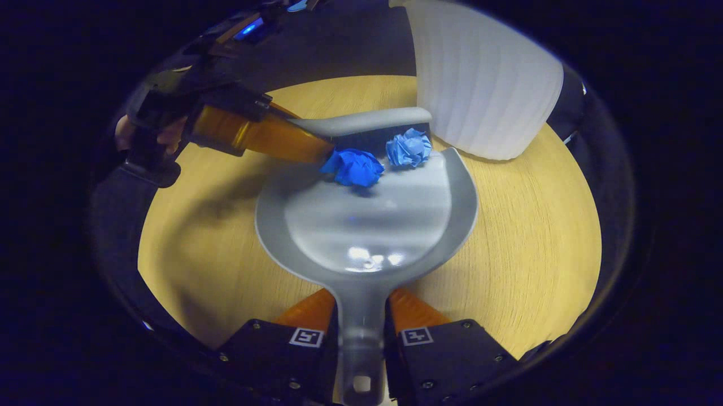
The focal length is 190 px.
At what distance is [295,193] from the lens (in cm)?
17.8

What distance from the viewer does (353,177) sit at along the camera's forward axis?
157mm

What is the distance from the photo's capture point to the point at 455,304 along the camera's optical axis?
0.409 ft

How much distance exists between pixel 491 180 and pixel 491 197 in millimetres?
27

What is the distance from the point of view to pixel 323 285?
0.12 m

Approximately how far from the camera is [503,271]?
127mm

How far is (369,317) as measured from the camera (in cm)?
10.3

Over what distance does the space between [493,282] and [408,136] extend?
0.18 m

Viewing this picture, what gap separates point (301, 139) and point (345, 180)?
5.8cm

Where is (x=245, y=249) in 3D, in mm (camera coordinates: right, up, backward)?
(-121, -36, -174)

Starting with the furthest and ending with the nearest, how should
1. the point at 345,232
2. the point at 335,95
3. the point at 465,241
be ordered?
1. the point at 335,95
2. the point at 345,232
3. the point at 465,241

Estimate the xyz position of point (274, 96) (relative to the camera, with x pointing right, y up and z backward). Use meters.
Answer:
(-0.221, 0.380, -0.356)

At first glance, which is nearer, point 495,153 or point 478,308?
point 478,308

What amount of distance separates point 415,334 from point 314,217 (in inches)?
5.40

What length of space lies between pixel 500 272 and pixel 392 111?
19.5cm

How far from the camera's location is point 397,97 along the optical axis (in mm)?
265

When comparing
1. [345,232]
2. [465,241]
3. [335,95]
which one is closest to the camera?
[465,241]

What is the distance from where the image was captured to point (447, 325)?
7.0 centimetres

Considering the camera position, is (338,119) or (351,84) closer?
(338,119)

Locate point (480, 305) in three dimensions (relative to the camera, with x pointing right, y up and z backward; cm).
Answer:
(10.8, -8.4, -11.9)

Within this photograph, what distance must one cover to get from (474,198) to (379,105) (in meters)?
0.24

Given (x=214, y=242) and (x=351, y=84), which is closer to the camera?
(x=214, y=242)

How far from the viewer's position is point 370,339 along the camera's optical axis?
0.09m
